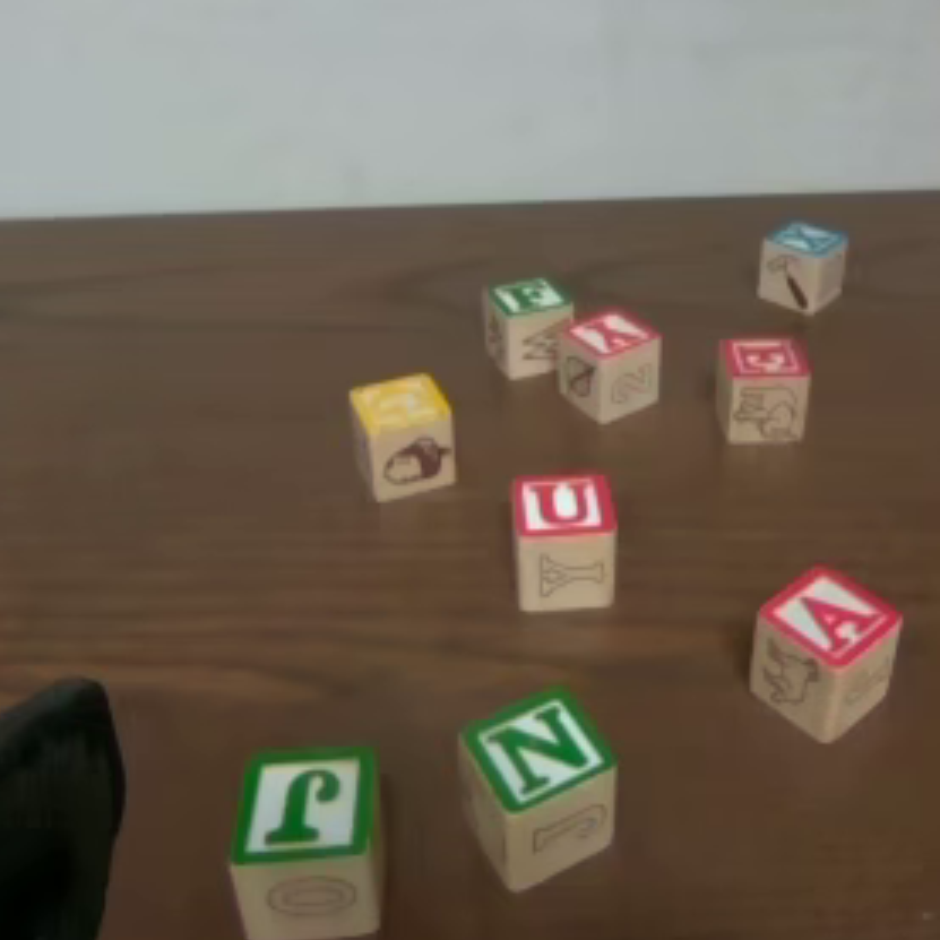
<question>Would a 4 inches slot accommodate the block widthwise? Reply YES or NO.</question>
<answer>YES</answer>
<question>For this image, determine the depth of the block. In inches, please.</question>
<answer>11.6 inches</answer>
